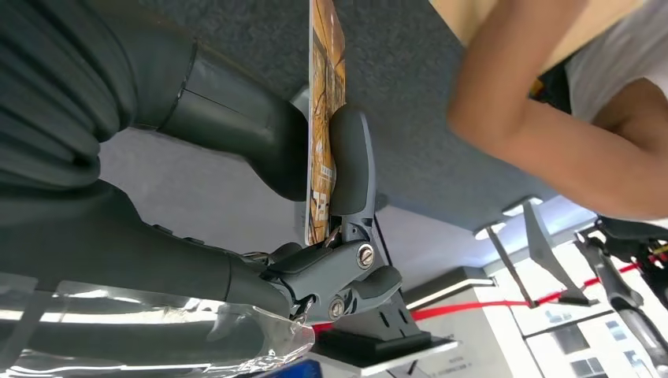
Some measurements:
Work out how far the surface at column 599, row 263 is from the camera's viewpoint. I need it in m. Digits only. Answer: 1.73
